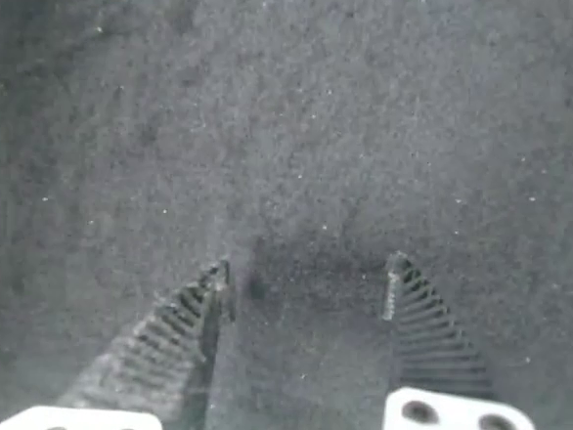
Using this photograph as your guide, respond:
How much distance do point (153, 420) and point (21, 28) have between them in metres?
0.110

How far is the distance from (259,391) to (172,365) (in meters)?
0.052

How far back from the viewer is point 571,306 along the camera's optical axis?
129 millimetres

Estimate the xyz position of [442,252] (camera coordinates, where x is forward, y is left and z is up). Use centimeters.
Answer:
(12.7, -4.4, -1.1)

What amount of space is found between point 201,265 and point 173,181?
0.084 ft

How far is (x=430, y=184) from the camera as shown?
0.125 m

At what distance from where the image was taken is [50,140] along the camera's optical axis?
0.125m

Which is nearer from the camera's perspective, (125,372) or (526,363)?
(125,372)

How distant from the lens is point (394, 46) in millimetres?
121

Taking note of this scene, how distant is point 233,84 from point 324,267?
5.7cm

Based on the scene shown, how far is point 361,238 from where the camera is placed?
0.416 feet

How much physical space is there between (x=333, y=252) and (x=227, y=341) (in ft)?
0.134

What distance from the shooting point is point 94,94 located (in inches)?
4.84

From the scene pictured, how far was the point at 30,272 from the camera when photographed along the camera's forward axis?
12.9 centimetres

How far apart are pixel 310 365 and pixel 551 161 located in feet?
0.292

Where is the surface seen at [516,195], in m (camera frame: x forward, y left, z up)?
(0.125, -0.064, 0.005)

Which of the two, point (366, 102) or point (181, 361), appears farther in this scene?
point (366, 102)

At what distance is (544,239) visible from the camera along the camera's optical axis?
0.416 ft

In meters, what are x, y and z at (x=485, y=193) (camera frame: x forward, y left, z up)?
(0.125, -0.055, 0.006)

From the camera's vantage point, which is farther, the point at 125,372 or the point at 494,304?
the point at 494,304

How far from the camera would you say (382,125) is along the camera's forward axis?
123mm
